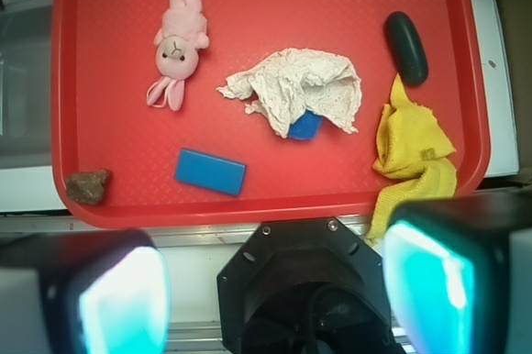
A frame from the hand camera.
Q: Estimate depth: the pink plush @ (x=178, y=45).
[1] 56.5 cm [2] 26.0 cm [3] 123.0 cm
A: [2] 26.0 cm
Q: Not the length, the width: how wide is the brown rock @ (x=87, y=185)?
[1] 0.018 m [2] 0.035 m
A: [2] 0.035 m
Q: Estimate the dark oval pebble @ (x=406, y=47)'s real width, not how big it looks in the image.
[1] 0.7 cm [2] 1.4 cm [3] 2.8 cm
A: [3] 2.8 cm
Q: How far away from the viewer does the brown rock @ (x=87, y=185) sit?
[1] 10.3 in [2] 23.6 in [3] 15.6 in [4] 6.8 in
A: [1] 10.3 in
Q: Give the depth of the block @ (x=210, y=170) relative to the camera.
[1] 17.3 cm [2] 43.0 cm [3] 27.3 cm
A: [3] 27.3 cm
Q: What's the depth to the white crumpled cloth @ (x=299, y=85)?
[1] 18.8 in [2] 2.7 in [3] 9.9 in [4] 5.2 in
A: [3] 9.9 in
